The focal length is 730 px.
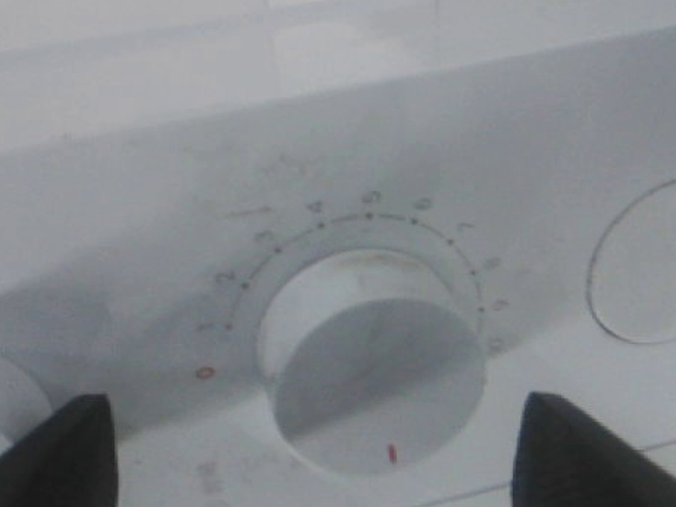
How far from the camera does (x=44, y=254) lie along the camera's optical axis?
12.0 centimetres

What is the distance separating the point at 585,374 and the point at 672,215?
37 millimetres

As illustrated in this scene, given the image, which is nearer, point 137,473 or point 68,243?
point 68,243

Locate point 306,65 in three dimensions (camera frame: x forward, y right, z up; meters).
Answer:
(0.141, -0.006, 0.036)

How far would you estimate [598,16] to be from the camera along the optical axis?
0.147 meters

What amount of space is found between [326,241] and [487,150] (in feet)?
0.106

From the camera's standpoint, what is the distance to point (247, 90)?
0.129m

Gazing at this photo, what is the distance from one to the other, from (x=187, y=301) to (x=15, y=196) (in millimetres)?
33

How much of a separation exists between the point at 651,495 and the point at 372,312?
4.8 cm

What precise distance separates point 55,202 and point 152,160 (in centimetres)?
1.7

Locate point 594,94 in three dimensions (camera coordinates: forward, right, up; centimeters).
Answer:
(13.1, 4.5, 2.8)

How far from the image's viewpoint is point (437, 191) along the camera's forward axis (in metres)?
0.131

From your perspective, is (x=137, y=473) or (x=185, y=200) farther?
(x=137, y=473)

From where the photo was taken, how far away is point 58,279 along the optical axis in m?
0.122

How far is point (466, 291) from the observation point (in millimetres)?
141

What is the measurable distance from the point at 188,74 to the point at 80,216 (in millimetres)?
44

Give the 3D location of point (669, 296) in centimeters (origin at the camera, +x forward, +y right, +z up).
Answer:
(15.3, 6.7, -0.9)

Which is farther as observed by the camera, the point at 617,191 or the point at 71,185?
the point at 617,191

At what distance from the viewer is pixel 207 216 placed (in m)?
0.123

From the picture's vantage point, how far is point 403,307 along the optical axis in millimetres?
121

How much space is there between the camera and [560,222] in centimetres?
13.9
